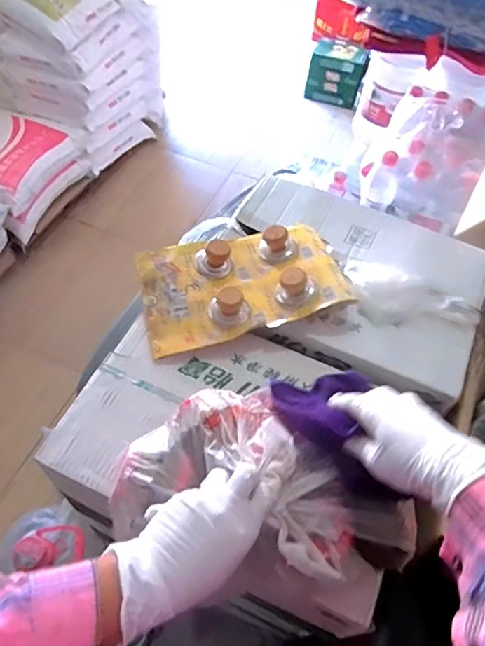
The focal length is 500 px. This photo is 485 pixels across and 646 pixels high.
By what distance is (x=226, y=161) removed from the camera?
217.9cm

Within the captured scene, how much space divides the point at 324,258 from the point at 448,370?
21.7cm

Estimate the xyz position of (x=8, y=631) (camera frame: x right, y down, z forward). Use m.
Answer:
(-0.146, 0.192, 0.309)

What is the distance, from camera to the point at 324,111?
2.423 meters

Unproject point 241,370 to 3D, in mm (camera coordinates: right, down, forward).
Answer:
(-1, 59, 622)

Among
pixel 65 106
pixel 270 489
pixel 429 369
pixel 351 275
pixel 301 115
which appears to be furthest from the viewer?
pixel 301 115

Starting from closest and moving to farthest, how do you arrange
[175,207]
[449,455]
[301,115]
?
[449,455]
[175,207]
[301,115]

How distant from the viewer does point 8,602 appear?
12.57 inches

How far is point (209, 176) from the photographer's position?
2.133m

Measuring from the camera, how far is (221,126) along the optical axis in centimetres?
226.6

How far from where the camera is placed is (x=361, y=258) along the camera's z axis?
0.727m

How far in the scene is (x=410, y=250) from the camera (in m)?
0.730

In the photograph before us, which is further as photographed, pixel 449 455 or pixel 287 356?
pixel 287 356

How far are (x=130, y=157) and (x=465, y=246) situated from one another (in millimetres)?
1688

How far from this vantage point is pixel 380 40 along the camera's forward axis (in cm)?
104.3

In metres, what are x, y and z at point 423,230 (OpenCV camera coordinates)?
(0.275, -0.140, 0.751)

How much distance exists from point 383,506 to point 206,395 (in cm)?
20.4

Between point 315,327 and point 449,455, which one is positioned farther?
point 315,327

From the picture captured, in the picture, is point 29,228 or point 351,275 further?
point 29,228

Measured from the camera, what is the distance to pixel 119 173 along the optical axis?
6.741ft

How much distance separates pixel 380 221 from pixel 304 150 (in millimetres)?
1666

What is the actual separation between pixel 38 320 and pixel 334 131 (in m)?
1.605

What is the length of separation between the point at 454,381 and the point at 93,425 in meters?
0.432
